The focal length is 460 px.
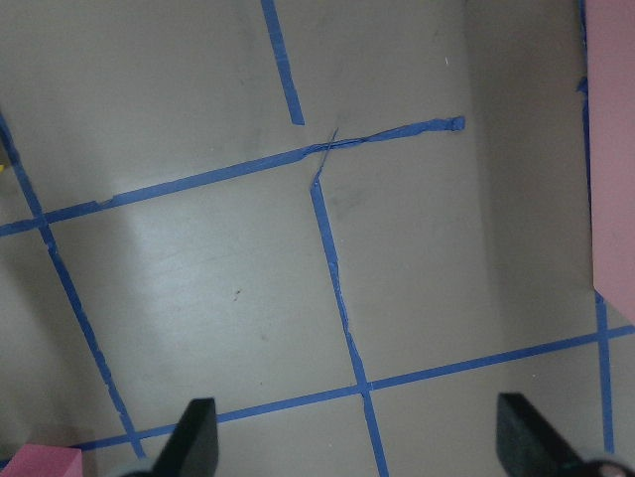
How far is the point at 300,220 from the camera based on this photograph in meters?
0.406

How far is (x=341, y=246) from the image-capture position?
1.356 feet

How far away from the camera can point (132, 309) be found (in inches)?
16.95

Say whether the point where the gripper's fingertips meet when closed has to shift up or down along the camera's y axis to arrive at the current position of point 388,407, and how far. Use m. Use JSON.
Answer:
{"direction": "down", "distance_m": 0.109}

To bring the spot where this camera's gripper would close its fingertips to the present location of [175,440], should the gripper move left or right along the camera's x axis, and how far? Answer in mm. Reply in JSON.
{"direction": "left", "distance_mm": 49}

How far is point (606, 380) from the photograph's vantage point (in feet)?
1.478

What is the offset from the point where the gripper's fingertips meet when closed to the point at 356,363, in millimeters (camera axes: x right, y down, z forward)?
(24, 61, 285)

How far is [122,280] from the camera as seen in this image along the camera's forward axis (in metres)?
0.422

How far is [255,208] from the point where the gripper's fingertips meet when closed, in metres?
0.267

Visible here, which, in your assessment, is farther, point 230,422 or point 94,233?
point 230,422

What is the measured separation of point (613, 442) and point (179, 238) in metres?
0.480

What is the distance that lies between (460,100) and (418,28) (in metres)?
0.067

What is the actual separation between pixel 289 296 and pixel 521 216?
0.720ft

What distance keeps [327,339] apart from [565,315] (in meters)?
0.224

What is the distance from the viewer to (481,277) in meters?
0.421

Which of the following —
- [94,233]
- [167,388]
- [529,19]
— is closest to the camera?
[529,19]

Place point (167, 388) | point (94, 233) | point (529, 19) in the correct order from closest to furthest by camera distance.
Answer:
point (529, 19)
point (94, 233)
point (167, 388)

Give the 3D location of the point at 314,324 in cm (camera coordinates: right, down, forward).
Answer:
(-0.4, 7.9, 43.5)

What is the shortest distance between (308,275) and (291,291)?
0.87 inches

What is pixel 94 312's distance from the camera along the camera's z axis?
431 mm

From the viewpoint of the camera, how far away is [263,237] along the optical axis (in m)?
0.411

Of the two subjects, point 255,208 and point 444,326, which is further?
point 444,326

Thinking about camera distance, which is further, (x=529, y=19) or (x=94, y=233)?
(x=94, y=233)

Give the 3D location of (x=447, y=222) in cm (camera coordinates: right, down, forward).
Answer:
(11.4, -1.6, 40.7)

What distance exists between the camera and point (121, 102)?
37.9 cm

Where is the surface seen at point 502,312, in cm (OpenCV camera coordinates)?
(17.2, 6.8, 43.1)

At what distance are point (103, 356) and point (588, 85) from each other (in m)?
0.494
